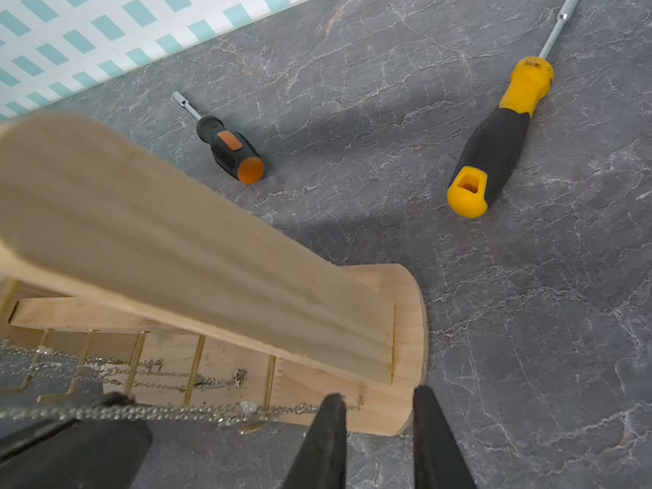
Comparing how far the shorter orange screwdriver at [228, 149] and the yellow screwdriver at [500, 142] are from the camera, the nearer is the yellow screwdriver.
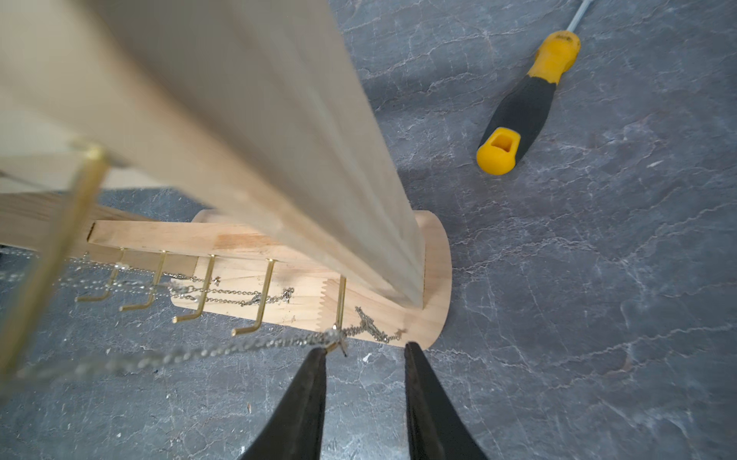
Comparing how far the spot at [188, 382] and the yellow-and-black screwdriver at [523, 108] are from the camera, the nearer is the yellow-and-black screwdriver at [523, 108].
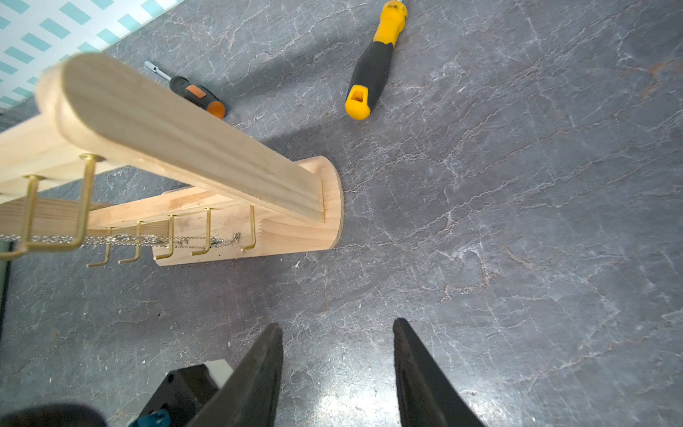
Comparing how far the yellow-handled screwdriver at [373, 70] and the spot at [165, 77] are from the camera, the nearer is the yellow-handled screwdriver at [373, 70].
